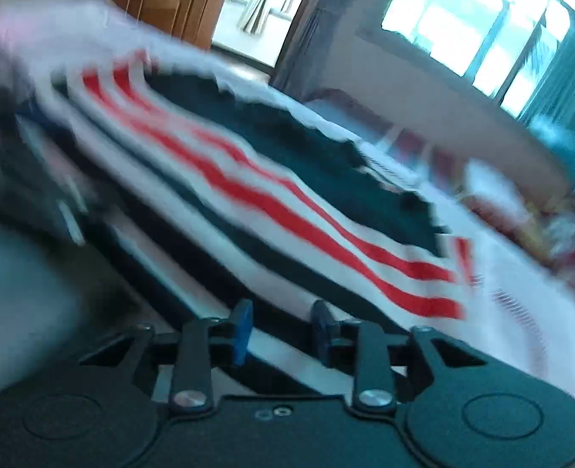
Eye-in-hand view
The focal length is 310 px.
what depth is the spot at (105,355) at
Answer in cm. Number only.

7.2

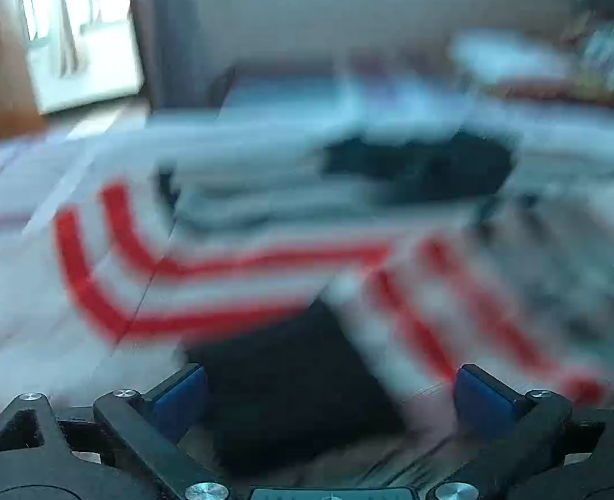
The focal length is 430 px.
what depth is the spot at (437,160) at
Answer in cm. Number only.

26.5

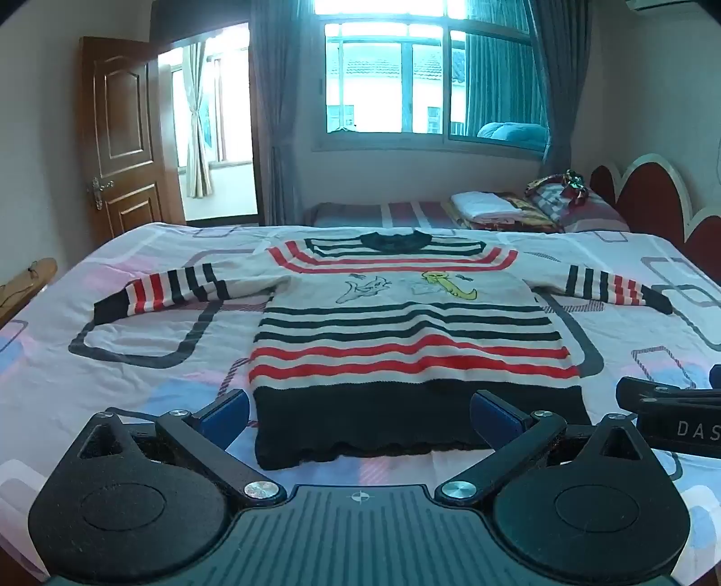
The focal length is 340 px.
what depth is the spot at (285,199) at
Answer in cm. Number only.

194.0

